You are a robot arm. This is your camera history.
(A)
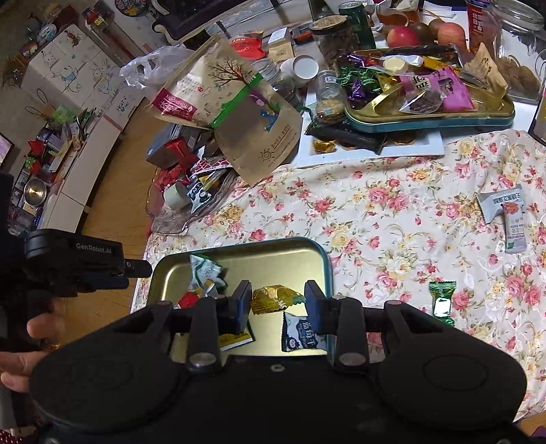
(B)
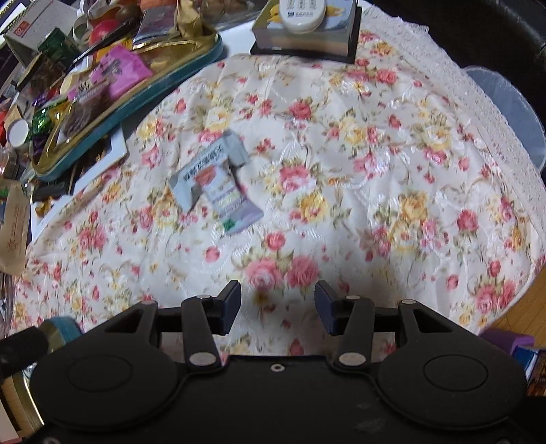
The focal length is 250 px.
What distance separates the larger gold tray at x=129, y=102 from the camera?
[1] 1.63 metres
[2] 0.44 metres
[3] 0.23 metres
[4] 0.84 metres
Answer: 3
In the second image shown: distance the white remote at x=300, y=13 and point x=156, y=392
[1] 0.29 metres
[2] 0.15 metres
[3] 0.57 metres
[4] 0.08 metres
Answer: 1
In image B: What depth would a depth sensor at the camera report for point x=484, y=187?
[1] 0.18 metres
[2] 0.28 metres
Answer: 1
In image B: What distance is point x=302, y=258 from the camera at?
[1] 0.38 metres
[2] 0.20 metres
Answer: 2
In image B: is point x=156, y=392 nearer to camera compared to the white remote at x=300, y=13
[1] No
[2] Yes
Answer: 2
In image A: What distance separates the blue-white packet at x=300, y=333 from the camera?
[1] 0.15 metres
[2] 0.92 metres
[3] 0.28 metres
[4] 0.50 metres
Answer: 3
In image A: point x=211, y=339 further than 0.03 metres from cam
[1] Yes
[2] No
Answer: 1
